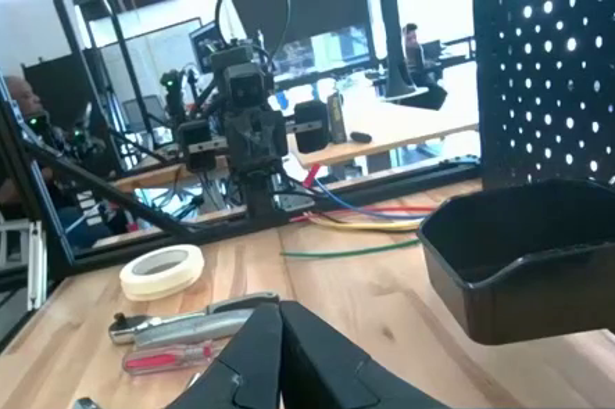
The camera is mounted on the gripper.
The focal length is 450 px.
Is the screwdriver @ (149, 361) at a distance of less than 20 cm from the tips of the gripper fingers? -> No.
Is the peg board @ (587, 61) at a distance of less than 46 cm from the tips of the gripper fingers? -> Yes.
